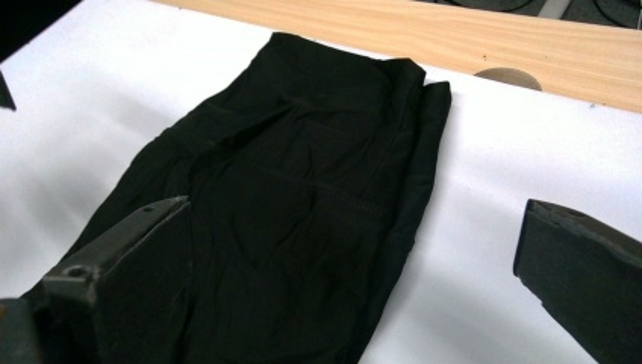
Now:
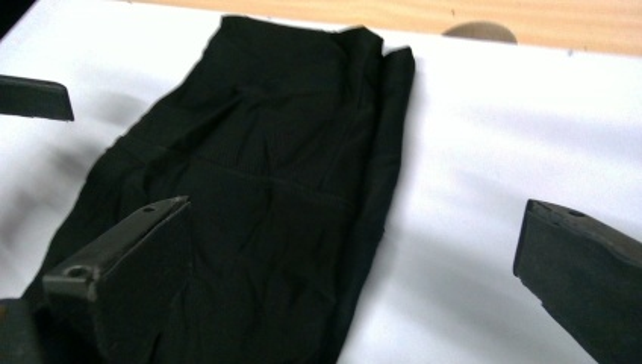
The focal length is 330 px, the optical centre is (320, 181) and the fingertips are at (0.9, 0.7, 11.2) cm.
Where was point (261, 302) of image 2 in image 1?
[295, 294]
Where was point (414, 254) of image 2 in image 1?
[440, 267]
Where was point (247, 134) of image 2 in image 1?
[293, 140]
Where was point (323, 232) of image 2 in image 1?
[361, 236]
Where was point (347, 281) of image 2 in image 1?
[379, 282]
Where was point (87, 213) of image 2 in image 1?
[129, 194]
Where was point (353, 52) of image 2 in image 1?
[398, 80]
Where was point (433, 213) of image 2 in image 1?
[460, 232]
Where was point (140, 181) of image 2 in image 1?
[186, 170]
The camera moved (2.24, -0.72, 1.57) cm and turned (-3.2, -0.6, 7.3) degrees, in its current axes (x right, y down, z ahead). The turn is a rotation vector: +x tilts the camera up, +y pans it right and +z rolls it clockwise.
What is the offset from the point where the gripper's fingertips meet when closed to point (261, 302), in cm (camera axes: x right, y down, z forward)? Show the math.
Match in image 1: (295, 294)
Lens distortion: small
With the camera's turn undone = (295, 294) rotated by (3.2, 0.6, -7.3) degrees = (312, 276)
Shift in x = 312 - 261 = 51 px
Pixels from centre = 312 - 320 = -8 px
Depth = (focal length × move right - pixels from centre × move ahead) / shift = (330 × 2.24 - (-8) × 1.57) / 51 = (739.2 - (-12.56)) / 51 = 751.76 / 51 = 14.7 cm
Right of the camera = (x - centre x) × depth / focal length = (261 - 320) × 14.7 / 330 = -2.6 cm
Down from the camera = (y - centre y) × depth / focal length = (302 - 181) × 14.7 / 330 = 5.4 cm
Offset = (right, down, depth) - fingertips = (-2.6, 5.4, 14.7) - (0.9, 0.7, 11.2) = (-3.5, 4.7, 3.5) cm
Between the fingers? no
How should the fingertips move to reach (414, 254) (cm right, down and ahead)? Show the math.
Match in image 1: (440, 267)
Lens distortion: small
With the camera's turn undone = (440, 267) rotated by (3.2, 0.6, -7.3) degrees = (451, 232)
Shift in x = 451 - 414 = 37 px
Pixels from centre = 451 - 320 = 131 px
Depth = (focal length × move right - pixels from centre × move ahead) / shift = (330 × 2.24 - 131 × 1.57) / 37 = (739.2 - 205.67) / 37 = 533.53 / 37 = 14.4 cm
Right of the camera = (x - centre x) × depth / focal length = (414 - 320) × 14.4 / 330 = 4.1 cm
Down from the camera = (y - centre y) × depth / focal length = (254 - 181) × 14.4 / 330 = 3.2 cm
Offset = (right, down, depth) - fingertips = (4.1, 3.2, 14.4) - (0.9, 0.7, 11.2) = (3.2, 2.5, 3.2) cm
Between the fingers? no
